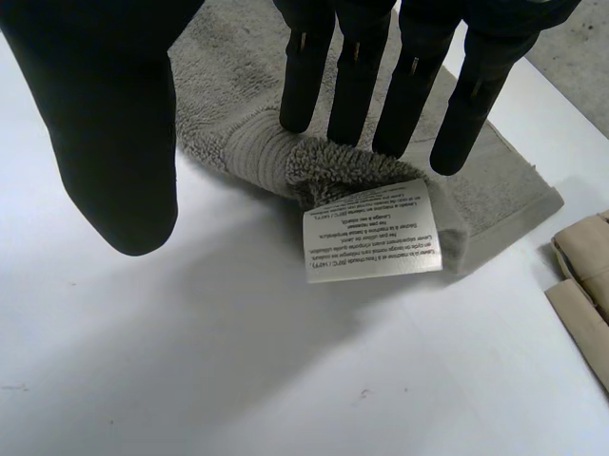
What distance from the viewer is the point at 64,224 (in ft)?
0.528

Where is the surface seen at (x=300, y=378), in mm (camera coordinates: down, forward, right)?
(68, 165, 0)

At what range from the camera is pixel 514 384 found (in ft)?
0.701

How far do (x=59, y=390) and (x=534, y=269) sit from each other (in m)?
0.300

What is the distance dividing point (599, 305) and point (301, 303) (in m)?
0.220

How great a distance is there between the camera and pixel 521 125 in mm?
414

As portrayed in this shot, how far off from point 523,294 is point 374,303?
129 mm

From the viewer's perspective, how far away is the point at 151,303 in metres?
0.157

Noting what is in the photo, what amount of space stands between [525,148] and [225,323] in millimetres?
365

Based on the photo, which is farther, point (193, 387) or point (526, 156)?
point (526, 156)

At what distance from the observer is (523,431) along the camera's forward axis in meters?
0.199

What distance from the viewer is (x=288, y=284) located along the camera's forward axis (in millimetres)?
186

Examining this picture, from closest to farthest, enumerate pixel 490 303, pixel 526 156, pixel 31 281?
pixel 31 281
pixel 490 303
pixel 526 156

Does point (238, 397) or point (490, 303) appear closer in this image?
point (238, 397)

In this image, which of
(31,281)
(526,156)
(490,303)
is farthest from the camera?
(526,156)

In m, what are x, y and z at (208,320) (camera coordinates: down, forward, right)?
(0.042, 0.163, -0.040)

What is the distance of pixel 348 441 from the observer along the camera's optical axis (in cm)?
15.9

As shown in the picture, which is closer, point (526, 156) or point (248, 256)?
point (248, 256)

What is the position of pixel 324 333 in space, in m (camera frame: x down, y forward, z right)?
(0.053, 0.181, 0.011)

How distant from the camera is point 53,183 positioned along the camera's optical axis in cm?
16.9

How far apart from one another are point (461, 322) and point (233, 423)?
145 mm

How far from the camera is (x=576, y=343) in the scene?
25.5cm

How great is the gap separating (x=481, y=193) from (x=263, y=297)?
0.670 ft
